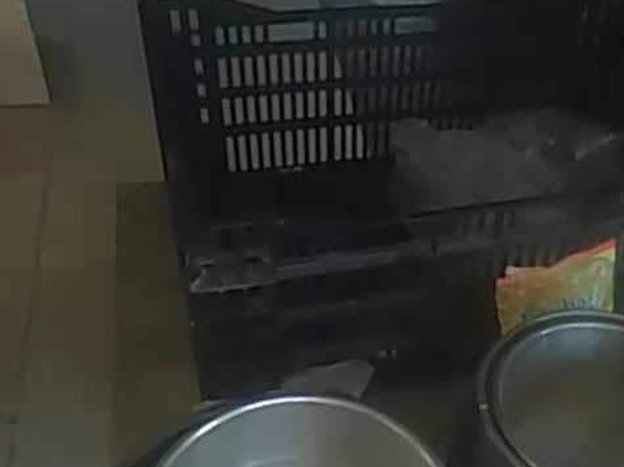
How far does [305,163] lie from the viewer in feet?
3.513

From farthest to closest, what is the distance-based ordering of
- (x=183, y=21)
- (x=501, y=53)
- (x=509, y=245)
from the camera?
(x=501, y=53), (x=183, y=21), (x=509, y=245)

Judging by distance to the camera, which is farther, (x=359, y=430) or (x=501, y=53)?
(x=501, y=53)

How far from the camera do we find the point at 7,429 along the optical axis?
5.151 feet

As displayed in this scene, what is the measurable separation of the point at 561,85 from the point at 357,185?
289 millimetres

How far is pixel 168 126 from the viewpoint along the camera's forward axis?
3.273ft

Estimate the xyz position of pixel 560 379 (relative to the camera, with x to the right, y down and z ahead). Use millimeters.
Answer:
(197, 117, 651)

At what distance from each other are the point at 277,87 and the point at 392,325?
1.242ft

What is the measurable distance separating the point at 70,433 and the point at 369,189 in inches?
32.22

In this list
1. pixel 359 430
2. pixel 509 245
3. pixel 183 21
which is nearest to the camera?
pixel 359 430

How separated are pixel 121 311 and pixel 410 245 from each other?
0.373m

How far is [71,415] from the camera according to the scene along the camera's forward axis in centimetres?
162.3

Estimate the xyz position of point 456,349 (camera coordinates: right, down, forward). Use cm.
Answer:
(13.2, 10.7, 76.8)

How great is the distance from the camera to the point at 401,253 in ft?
2.283

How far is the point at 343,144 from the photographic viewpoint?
1.073 meters

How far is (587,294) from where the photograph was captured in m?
0.747

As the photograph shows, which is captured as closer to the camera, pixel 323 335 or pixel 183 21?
pixel 323 335

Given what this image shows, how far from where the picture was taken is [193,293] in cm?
66.8

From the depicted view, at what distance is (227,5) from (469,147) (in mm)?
307

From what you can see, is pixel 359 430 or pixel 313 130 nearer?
pixel 359 430

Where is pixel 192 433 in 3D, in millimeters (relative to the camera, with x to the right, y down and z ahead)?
(-72, 124, 536)

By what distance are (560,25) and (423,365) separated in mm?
485

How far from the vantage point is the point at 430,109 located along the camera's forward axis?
1.074 meters
